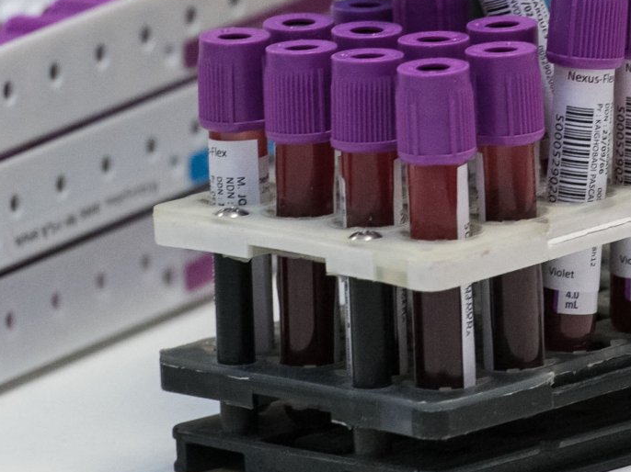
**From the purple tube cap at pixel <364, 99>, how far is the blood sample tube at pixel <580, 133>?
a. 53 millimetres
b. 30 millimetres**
a

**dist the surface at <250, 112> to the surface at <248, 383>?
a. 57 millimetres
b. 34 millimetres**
a

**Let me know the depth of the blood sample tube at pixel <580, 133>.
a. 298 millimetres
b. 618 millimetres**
b

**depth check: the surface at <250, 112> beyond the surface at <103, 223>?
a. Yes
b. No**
b

